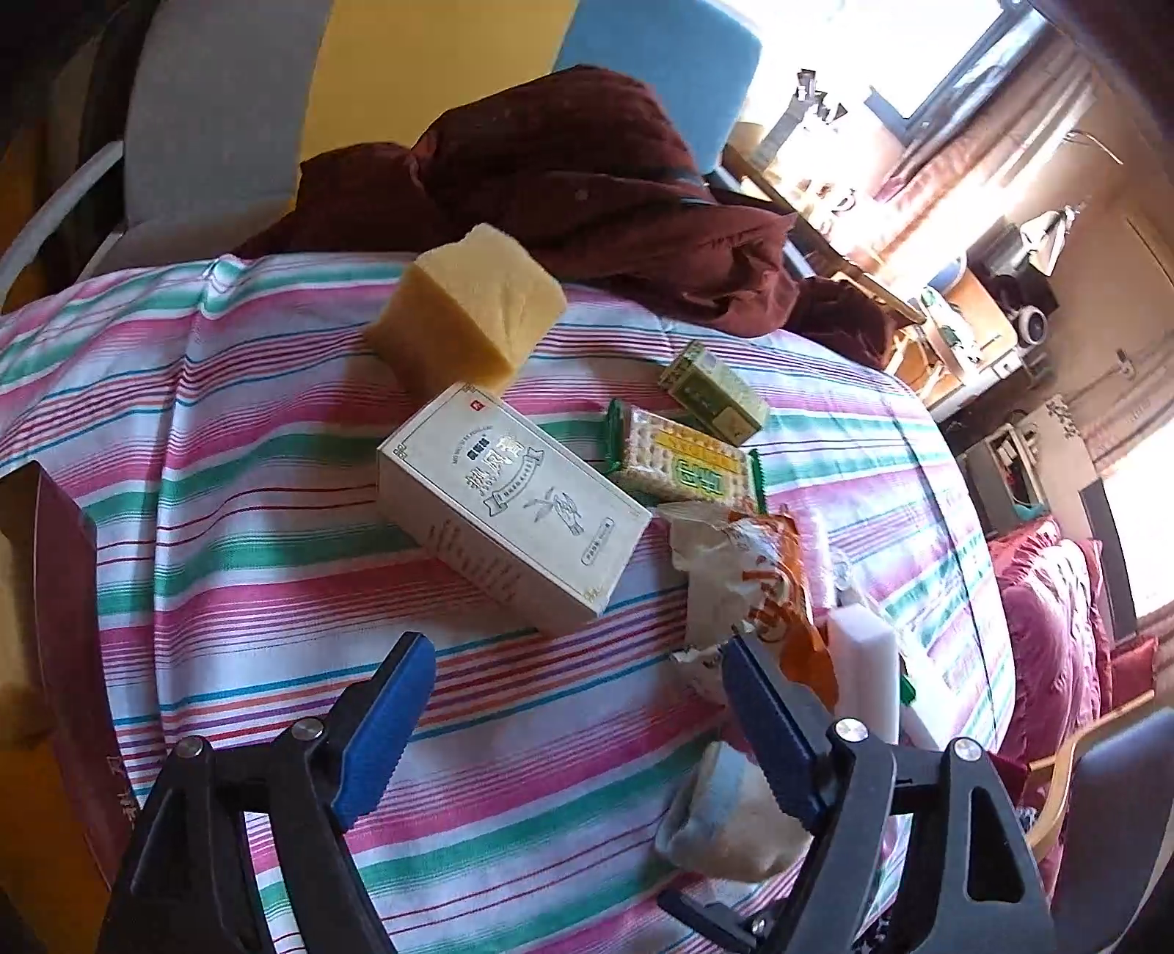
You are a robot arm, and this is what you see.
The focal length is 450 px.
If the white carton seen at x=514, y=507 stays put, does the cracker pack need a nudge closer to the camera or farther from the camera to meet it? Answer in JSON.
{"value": "closer"}
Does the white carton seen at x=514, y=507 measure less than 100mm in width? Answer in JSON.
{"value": true}
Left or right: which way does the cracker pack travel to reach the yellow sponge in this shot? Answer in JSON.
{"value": "left"}
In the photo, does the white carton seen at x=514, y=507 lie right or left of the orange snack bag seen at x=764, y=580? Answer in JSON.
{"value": "left"}
